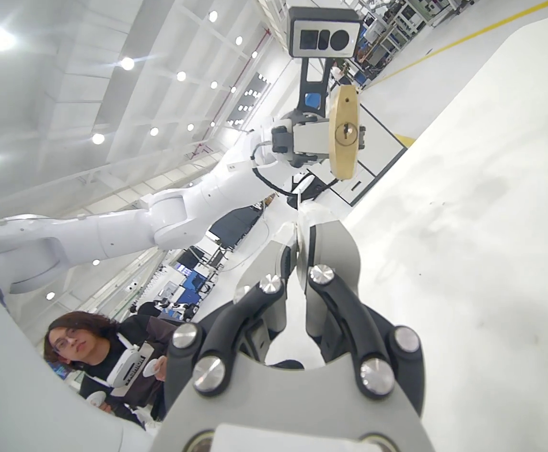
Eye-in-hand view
Depth-wise, point [135, 171] exceeds point [492, 61] by 4.92m.
The camera sees the keyhole at [345, 132] at a depth of 0.13m.
From the viewpoint of this photo, point [271, 84] is 5.93m away.
Of point [80, 119] and point [327, 11], the one nearer the lens is point [327, 11].
From the look of it, point [114, 67] is 3.22m from the camera.
